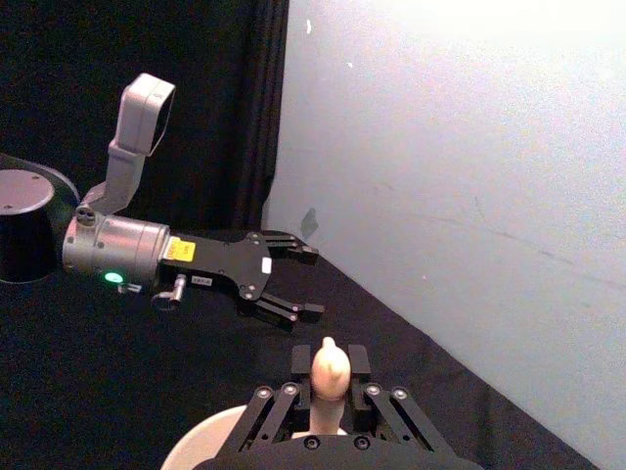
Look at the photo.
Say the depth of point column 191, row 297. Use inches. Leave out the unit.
21.5

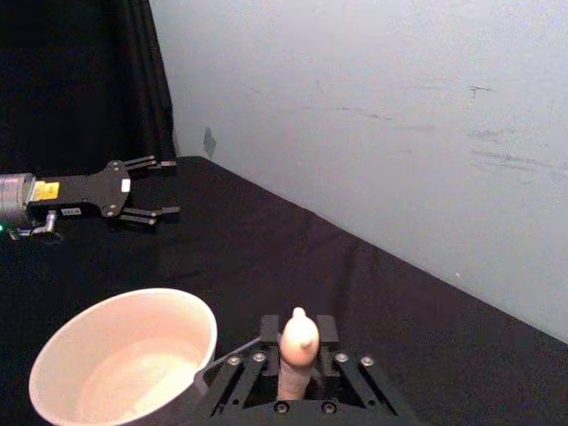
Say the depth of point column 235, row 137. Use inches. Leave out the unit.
29.5

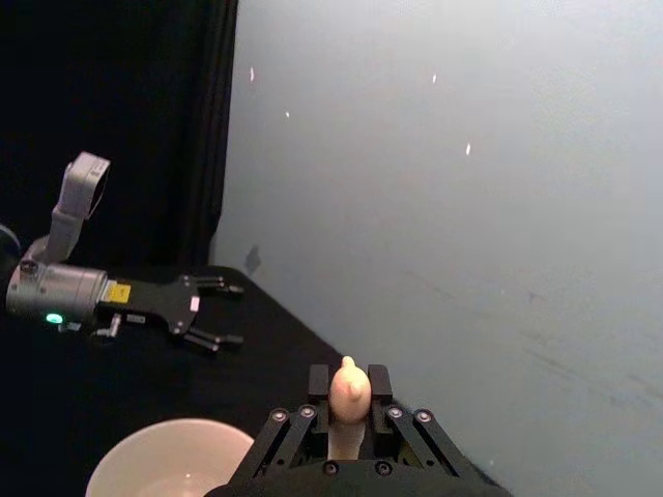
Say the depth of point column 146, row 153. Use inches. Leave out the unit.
37.9

